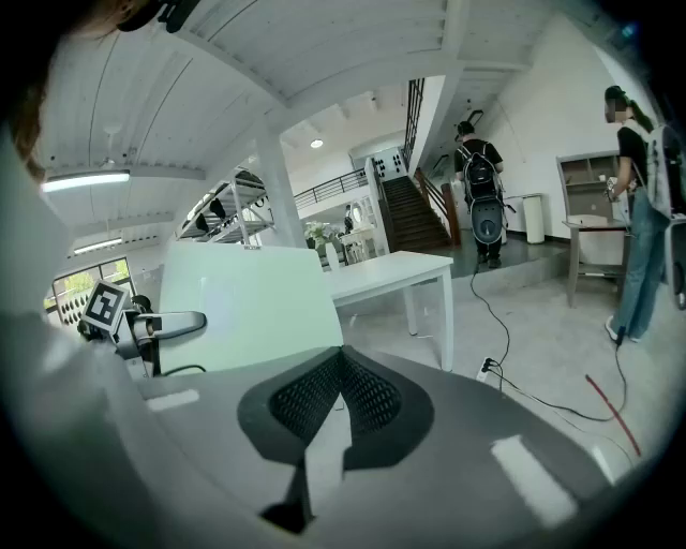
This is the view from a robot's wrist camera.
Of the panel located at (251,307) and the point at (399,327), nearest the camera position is the panel located at (251,307).
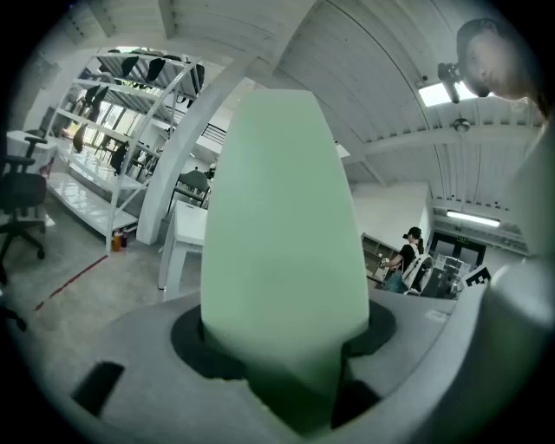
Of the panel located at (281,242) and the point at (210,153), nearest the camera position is the panel located at (281,242).
